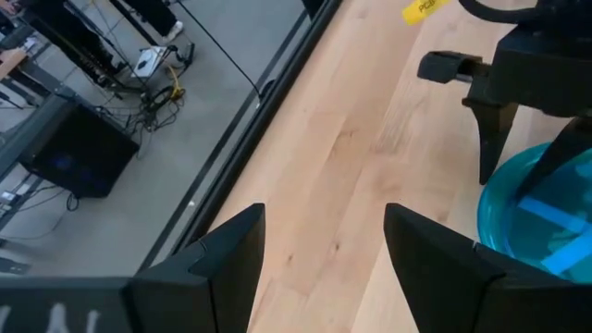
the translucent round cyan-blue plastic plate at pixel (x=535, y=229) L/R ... right
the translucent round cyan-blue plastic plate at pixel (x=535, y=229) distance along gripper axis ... 10.7 cm
